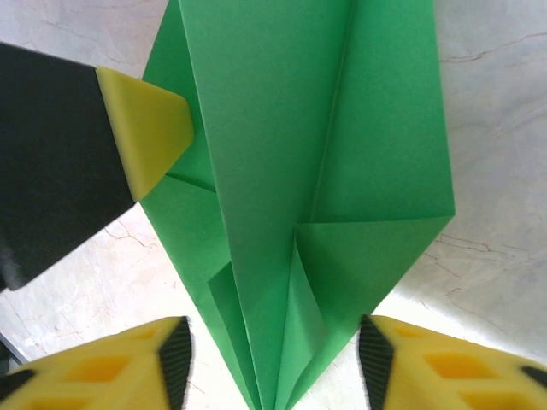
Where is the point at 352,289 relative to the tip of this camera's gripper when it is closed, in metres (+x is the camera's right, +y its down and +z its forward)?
(0.024, -0.010, 0.008)

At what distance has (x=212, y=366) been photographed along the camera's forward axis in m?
0.164

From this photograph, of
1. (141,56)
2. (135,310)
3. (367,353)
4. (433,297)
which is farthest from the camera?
(135,310)

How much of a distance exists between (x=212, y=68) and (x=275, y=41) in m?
0.018

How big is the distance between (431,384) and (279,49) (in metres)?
0.078

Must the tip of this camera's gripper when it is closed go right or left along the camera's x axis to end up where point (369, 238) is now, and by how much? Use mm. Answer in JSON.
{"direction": "right", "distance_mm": 27}

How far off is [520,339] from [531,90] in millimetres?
71

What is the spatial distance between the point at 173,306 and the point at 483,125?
153 millimetres

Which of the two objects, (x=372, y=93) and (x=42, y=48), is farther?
(x=42, y=48)

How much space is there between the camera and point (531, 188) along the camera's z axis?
92 mm

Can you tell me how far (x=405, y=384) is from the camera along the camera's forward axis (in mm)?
63

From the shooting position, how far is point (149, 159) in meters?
0.096

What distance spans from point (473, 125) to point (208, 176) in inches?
3.47

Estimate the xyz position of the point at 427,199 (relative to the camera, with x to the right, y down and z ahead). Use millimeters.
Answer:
(47, -2, 100)

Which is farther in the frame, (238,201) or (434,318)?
(434,318)

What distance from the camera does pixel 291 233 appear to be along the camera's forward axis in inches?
4.10

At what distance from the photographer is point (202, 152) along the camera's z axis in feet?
0.408

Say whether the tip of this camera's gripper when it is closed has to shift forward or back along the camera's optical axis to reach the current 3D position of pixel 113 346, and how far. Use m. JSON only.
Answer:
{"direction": "back", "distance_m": 0.020}

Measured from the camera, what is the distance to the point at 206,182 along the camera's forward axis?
128 mm

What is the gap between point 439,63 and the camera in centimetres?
9.7

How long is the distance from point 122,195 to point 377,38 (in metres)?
0.085

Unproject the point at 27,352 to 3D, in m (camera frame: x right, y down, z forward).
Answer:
(-0.193, 0.117, 0.265)

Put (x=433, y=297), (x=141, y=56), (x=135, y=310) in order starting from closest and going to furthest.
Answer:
(x=433, y=297) < (x=141, y=56) < (x=135, y=310)

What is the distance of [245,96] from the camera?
0.260 ft

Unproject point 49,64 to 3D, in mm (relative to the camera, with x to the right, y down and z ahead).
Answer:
(-49, -31, 73)

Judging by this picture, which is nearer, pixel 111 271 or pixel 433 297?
pixel 433 297

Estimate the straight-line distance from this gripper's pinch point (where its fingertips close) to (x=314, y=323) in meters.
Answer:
0.013
